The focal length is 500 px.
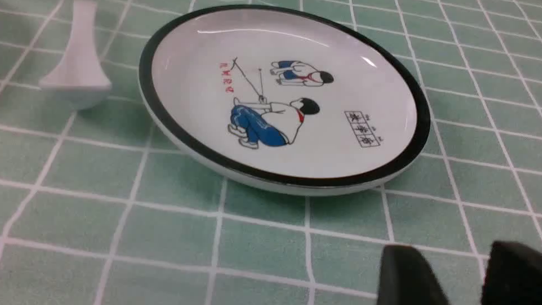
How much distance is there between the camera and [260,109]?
0.333 metres

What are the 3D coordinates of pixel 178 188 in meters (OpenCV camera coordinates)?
(-0.051, 0.020, 0.277)

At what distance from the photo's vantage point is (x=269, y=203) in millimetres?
281

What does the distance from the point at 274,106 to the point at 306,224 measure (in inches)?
3.78

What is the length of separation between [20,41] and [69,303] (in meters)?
0.205

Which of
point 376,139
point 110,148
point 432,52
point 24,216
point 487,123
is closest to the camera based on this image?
point 24,216

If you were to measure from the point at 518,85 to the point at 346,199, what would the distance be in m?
0.225

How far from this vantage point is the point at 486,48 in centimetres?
46.2

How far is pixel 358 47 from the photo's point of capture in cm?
39.0

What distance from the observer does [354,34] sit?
39.7 centimetres

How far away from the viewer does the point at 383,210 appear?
29.4 centimetres

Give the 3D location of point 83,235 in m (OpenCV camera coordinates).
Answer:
(-0.091, 0.040, 0.245)

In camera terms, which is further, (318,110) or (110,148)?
(318,110)

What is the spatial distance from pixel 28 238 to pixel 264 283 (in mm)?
113

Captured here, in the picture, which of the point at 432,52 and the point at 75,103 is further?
the point at 432,52

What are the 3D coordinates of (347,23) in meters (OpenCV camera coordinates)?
(0.067, -0.114, 0.447)

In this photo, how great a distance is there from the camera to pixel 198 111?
31.9 centimetres

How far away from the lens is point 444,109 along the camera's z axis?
380mm

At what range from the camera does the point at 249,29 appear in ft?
1.299

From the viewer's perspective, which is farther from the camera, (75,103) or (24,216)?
(75,103)

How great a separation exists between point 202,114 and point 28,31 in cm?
14.4

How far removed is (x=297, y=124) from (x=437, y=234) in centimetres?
10.9

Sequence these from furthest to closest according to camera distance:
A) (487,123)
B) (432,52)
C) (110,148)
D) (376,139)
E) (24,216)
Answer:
1. (432,52)
2. (487,123)
3. (376,139)
4. (110,148)
5. (24,216)
